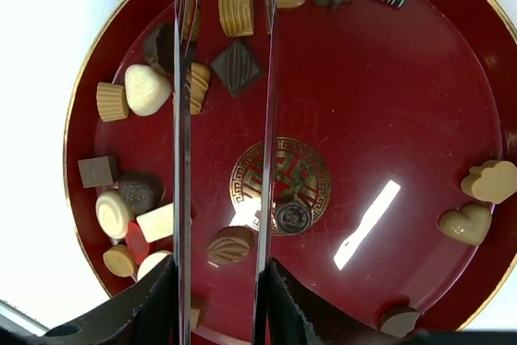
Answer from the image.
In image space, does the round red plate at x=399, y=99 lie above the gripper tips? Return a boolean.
True
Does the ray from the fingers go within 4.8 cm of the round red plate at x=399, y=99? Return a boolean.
False
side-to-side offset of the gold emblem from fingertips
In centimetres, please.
right 5
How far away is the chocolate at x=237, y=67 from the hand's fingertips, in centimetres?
14
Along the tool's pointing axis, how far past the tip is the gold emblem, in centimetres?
10
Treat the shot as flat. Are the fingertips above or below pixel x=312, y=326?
Above
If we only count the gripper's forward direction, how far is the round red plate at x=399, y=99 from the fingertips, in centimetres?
12
